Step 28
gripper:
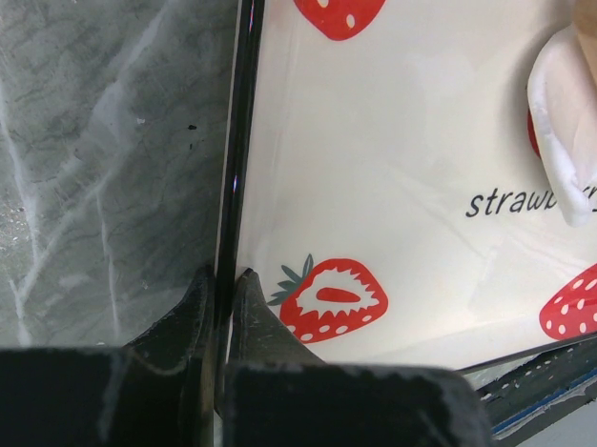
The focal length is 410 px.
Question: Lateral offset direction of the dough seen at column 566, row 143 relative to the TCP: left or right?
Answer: right

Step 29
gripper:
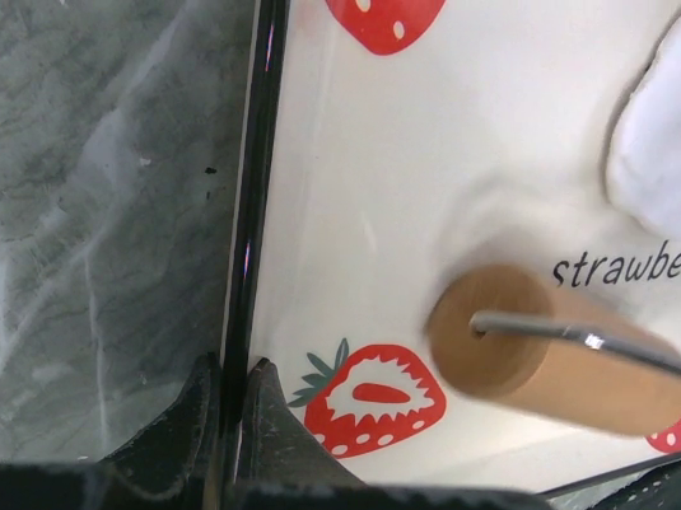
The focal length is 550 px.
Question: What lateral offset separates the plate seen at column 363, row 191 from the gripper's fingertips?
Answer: right: 3.1 centimeters

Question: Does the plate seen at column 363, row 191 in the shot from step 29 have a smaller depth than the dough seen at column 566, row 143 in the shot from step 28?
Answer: yes

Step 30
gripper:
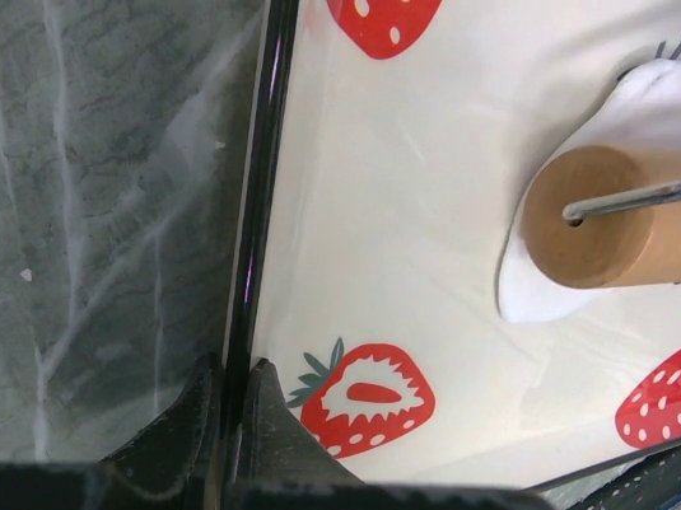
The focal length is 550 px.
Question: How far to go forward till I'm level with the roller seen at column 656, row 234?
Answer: 2.7 centimeters

